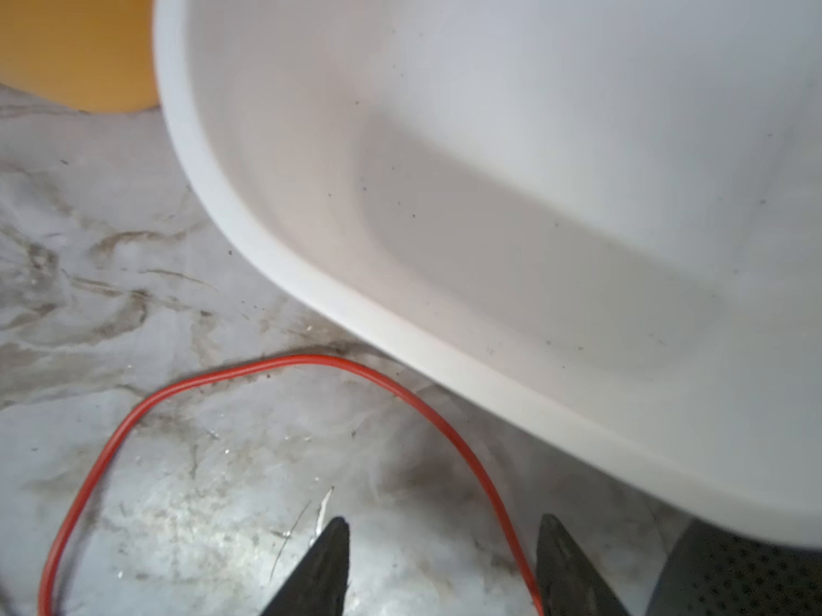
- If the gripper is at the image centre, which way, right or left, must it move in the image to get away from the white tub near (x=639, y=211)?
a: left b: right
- a
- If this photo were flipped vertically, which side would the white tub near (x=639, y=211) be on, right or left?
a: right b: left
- a
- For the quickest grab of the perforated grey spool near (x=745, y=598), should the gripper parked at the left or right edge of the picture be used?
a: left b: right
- b
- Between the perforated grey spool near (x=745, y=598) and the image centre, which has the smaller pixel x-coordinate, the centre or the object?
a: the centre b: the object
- a
